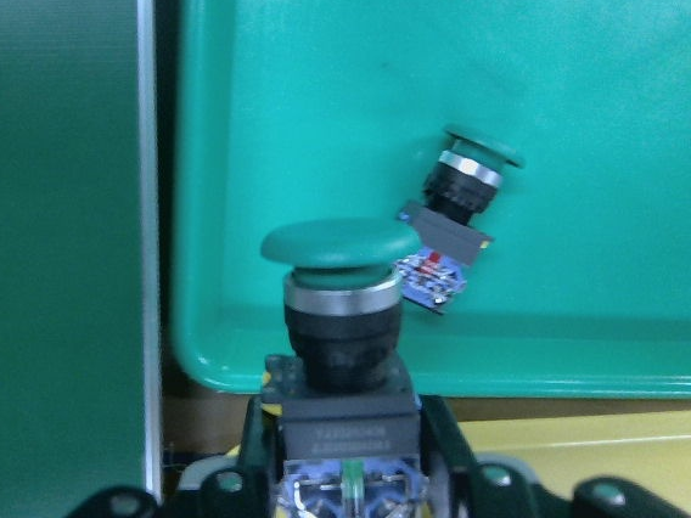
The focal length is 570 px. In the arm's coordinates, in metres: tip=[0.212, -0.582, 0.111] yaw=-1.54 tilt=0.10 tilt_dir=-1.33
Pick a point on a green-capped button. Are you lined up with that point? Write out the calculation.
Green-capped button: pixel (343, 253)
Where the gripper would land: (345, 429)
Offset right in the image ≈ -0.002 m
Offset up in the image ≈ 0.053 m
Image right, in the arm's axes = (cos(yaw), sin(yaw)) = (cos(-1.54), sin(-1.54)) = (0.031, -1.000)
Image up, in the arm's axes = (-sin(yaw), cos(yaw)) = (1.000, 0.031)
Move = offset right * image right + offset up * image up = -0.002 * (0.031, -1.000) + 0.053 * (1.000, 0.031) = (0.053, 0.004) m
Target = tip + move = (0.212, -0.582) + (0.053, 0.004) = (0.265, -0.578) m
Distance to move = sqrt(0.053^2 + 0.004^2) = 0.053 m
Lined up (within 0.02 m)? 0.053 >= 0.02, so no
